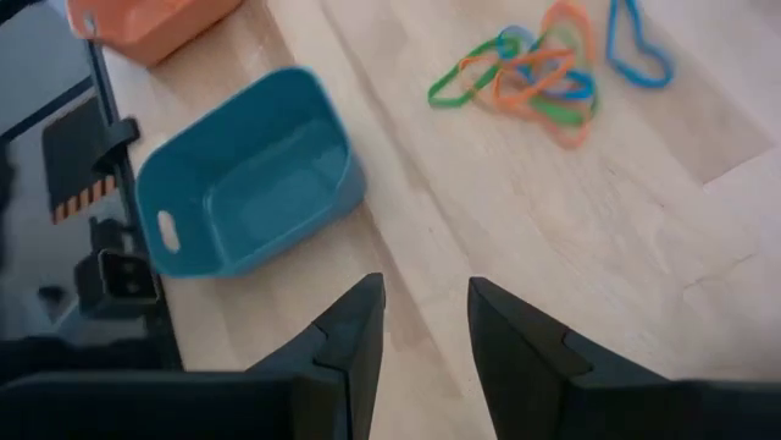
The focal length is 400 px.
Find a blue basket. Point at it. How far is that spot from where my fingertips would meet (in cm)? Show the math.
Where the fingertips would meet: at (429, 290), depth ≈ 10.9 cm
Blue basket: at (244, 183), depth ≈ 32.4 cm
Ahead = object depth - fingertip depth = 32.4 - 10.9 = 21.5 cm
Right of the fingertips ≈ -13.1 cm
Down from the fingertips ≈ -5.0 cm
Total distance = √(ahead² + right² + down²) = √(21.5² + (-13.1)² + (-5.0)²) = 25.7 cm
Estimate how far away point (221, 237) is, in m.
0.317
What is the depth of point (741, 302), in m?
0.216
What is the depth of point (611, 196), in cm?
24.8
